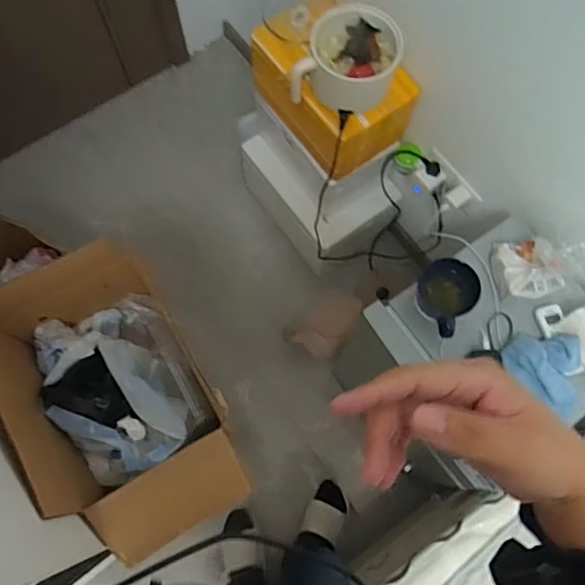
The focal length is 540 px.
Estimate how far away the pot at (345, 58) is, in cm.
108.7
